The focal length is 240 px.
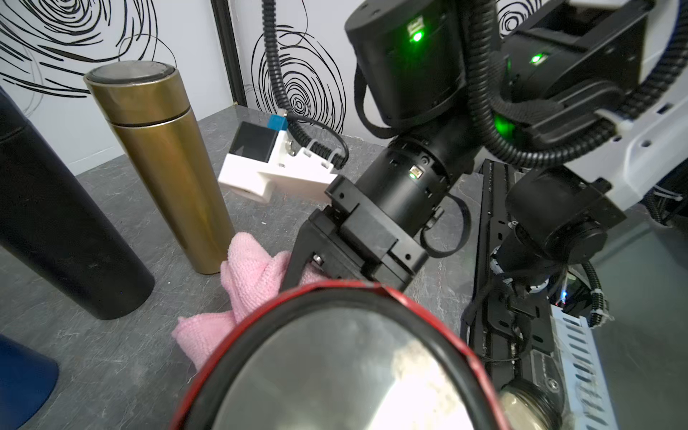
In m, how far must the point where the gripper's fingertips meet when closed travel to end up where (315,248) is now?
0.059

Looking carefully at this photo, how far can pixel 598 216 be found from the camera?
0.730 ft

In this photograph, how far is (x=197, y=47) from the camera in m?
0.618

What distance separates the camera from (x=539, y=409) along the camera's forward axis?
0.197m

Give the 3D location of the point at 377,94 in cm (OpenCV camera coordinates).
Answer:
(2.2, -7.1, 14.8)

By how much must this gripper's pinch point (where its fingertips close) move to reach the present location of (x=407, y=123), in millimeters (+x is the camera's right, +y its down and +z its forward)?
(41, -106, 56)

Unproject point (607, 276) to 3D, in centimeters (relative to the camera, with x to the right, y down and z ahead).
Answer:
(39.0, 8.0, 35.2)

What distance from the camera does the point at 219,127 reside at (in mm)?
616

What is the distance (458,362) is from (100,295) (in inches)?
13.31

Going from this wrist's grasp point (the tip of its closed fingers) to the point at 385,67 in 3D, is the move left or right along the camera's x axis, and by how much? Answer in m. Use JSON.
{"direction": "right", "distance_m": 0.023}

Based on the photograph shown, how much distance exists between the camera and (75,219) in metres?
0.208

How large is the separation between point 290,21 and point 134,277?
605 millimetres

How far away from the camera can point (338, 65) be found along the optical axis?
1.934 ft

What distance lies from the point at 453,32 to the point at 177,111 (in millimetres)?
211

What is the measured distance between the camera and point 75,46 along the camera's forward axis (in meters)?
0.437

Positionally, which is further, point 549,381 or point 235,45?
point 235,45

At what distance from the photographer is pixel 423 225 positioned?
17.5 centimetres

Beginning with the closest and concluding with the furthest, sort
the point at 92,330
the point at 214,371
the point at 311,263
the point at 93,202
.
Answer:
1. the point at 214,371
2. the point at 311,263
3. the point at 93,202
4. the point at 92,330

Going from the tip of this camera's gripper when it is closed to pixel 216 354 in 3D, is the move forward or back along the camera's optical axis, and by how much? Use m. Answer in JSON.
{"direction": "back", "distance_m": 0.024}

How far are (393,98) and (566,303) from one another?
1.190 feet

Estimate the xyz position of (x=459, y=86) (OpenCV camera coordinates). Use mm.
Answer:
(68, -71, 139)

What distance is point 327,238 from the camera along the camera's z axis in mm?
142

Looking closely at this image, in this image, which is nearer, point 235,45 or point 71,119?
point 71,119

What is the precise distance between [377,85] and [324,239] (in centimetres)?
9.1

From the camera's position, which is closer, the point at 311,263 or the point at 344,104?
the point at 311,263

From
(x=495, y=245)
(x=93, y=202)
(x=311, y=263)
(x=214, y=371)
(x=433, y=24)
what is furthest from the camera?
(x=495, y=245)

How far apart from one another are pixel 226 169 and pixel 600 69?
0.233m
